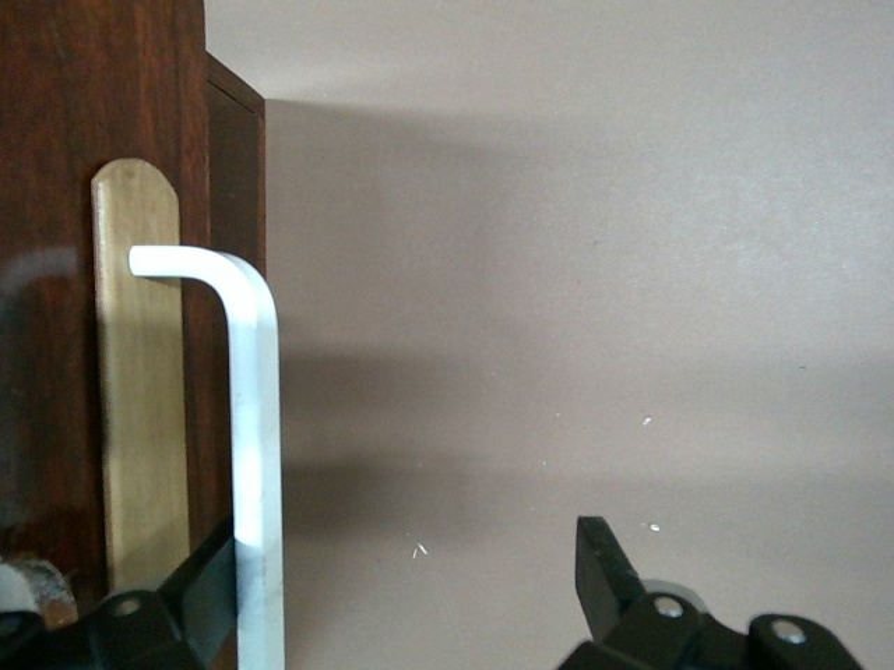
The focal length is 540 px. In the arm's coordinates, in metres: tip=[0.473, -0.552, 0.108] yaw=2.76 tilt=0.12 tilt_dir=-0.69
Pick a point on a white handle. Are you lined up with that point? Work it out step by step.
White handle: at (243, 292)
Where the gripper would land: (457, 448)
Gap right in the picture ≈ -0.031 m
Gap up in the picture ≈ 0.076 m
Picture right, in the arm's axes = (cos(yaw), sin(yaw)) = (cos(2.76), sin(2.76)) = (-0.928, 0.372)
Picture up, in the arm's axes = (-sin(yaw), cos(yaw)) = (-0.372, -0.928)
Move = gap right × picture right + gap up × picture up = -0.031 × (-0.928, 0.372) + 0.076 × (-0.372, -0.928) = (0.000, -0.082) m
Goal = tip + move = (0.473, -0.552) + (0.000, -0.082) = (0.473, -0.634) m
Distance to move = √(0.000² + (-0.082)²) = 0.082 m
Lined up (within 0.02 m)? 0.082 ≥ 0.02, so no
